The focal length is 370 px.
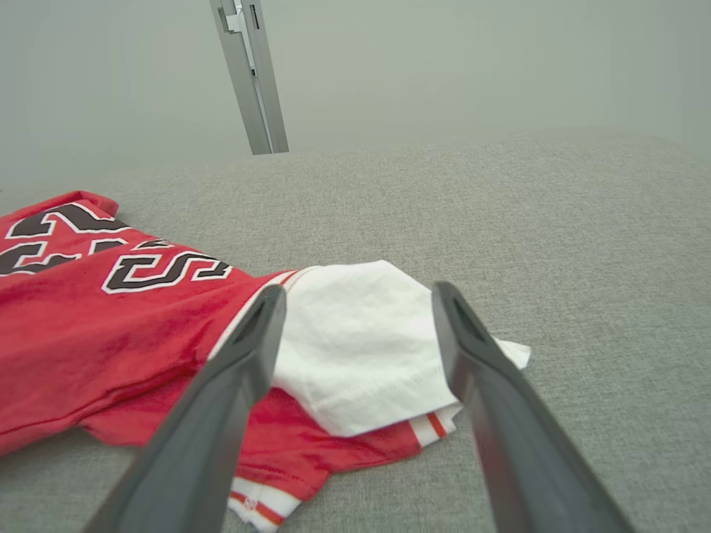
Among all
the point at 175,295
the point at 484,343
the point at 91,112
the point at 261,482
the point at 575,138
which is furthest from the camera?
the point at 91,112

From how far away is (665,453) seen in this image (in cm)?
14.9

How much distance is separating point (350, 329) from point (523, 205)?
0.201m

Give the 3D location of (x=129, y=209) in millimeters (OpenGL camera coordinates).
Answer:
(-206, 52, -324)

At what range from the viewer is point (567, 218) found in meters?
0.270

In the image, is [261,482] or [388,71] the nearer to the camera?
[261,482]

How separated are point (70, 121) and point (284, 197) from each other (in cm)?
64.8

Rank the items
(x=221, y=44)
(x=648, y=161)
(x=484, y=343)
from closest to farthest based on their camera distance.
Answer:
(x=484, y=343), (x=648, y=161), (x=221, y=44)

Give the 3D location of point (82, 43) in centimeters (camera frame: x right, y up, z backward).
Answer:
(-47.2, 38.7, -59.7)

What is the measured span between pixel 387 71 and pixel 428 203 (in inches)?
18.07

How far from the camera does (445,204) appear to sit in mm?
292

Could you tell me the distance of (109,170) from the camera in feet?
2.438

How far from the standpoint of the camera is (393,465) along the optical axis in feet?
0.503

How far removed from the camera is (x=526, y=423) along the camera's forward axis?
65 millimetres

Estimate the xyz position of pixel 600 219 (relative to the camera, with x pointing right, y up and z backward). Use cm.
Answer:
(17.7, 3.4, -26.7)

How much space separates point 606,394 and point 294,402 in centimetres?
14.2

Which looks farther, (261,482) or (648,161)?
(648,161)

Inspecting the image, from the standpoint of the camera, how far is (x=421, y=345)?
150 millimetres

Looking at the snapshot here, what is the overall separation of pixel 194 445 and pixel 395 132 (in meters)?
0.722

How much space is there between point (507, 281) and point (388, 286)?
102 mm

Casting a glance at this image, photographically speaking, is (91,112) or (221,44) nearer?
(221,44)

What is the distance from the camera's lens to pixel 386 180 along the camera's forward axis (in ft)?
1.093

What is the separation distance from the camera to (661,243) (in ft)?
0.802
